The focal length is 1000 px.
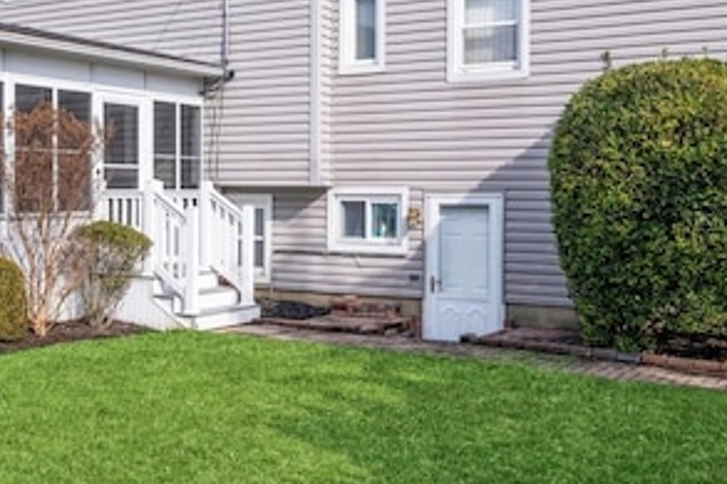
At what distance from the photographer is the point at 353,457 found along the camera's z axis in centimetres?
625

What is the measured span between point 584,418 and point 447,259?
5.41 metres

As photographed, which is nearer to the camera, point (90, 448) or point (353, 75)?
point (90, 448)

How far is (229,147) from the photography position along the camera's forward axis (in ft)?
45.1

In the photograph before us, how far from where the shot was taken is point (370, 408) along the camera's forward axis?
755cm

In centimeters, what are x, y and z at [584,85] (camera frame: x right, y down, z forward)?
(231, -167, 1100)

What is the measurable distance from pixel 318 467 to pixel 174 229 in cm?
626

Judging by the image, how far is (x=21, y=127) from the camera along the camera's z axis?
34.0ft

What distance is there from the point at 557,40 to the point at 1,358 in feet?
23.7

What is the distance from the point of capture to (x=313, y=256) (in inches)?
537

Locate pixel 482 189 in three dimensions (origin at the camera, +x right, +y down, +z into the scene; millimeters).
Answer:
(1420, -644, 12502)

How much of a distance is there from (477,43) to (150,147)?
172 inches

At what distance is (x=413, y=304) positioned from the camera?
13.0 metres

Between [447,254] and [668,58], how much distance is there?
3.40 metres

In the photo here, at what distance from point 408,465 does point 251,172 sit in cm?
804

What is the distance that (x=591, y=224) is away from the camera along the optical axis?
10.0 meters

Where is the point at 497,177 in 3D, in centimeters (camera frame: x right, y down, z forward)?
(159, -79, 1242)

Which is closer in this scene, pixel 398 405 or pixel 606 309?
pixel 398 405

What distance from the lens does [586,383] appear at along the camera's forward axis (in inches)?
343

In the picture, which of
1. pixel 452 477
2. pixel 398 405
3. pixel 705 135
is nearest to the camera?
pixel 452 477

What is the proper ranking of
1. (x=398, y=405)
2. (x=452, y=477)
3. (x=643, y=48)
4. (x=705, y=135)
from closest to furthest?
(x=452, y=477), (x=398, y=405), (x=705, y=135), (x=643, y=48)

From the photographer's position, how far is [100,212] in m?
11.8

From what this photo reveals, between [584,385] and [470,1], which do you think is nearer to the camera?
[584,385]
